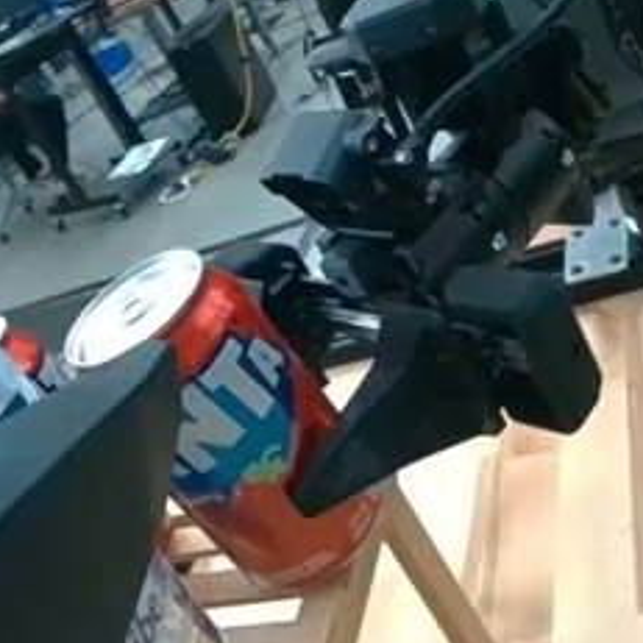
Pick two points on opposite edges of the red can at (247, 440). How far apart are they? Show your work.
Real size ≈ 13.1 cm
Edge pixels: (119, 279), (345, 562)
Apparent size = sqrt((345 - 119)^2 + (562 - 279)^2) = 362 px
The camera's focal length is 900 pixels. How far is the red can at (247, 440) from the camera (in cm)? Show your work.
Depth = focal length * real size / apparent size = 900 * 13.1 / 362 = 32.6 cm
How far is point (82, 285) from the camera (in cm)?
371.5
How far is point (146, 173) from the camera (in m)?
4.331
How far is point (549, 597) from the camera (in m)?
0.482
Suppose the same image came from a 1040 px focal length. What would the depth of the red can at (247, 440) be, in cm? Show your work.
Depth = focal length * real size / apparent size = 1040 * 13.1 / 362 = 37.6 cm
